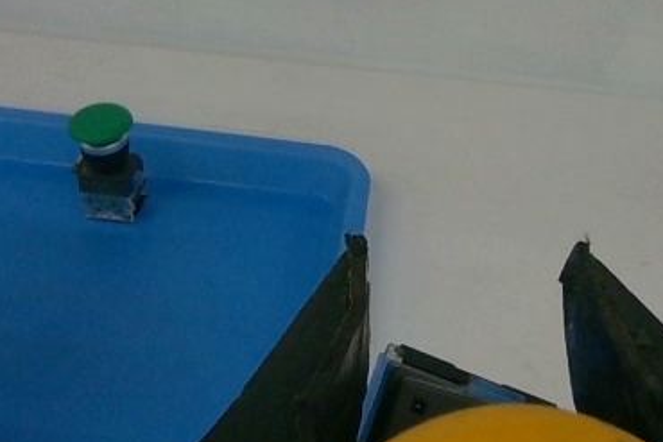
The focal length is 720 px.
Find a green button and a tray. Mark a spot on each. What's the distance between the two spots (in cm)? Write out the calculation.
Green button: pixel (97, 126), depth ≈ 43.7 cm
Tray: pixel (74, 349), depth ≈ 40.0 cm
Offset across the image ≈ 12.4 cm
Depth offset = 43.7 − 40.0 = 3.7 cm
Total distance = √(offset across the image² + depth offset²) = √(12.4² + 3.7²) = 12.9 cm
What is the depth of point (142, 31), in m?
0.666
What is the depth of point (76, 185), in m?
0.498
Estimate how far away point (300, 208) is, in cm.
50.1
